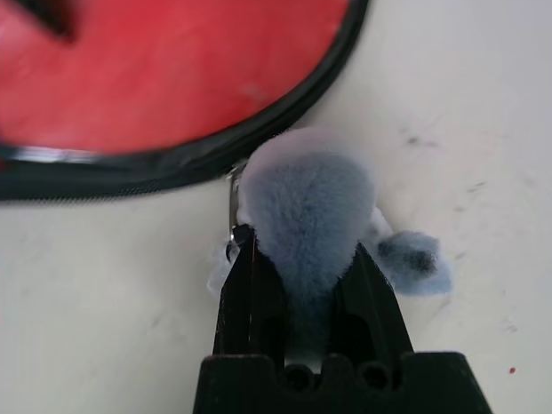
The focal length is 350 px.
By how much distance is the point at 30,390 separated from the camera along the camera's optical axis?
14.6 cm

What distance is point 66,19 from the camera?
0.120 m

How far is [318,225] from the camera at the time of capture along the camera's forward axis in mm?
100

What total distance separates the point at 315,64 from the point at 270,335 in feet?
0.379

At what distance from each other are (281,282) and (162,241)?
75mm

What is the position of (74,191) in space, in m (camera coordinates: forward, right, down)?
(0.131, -0.077, -0.006)

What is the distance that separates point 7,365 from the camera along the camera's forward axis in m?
0.142

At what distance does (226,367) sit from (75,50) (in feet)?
0.402

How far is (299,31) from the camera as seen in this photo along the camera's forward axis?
146 mm

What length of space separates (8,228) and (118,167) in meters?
0.050

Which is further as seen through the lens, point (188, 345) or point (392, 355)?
point (188, 345)

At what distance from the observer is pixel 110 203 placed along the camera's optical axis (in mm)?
144

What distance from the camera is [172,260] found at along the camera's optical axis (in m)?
0.154

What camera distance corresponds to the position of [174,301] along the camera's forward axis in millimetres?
157

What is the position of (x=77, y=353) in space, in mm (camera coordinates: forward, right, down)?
(149, -86, 64)

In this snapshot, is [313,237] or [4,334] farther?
[4,334]

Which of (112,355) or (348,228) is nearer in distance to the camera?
(348,228)

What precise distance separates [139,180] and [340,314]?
0.093m

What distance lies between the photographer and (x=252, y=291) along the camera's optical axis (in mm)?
90

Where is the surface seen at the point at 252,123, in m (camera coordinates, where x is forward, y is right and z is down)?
(0.146, -0.010, -0.035)

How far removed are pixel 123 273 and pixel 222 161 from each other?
0.212 ft
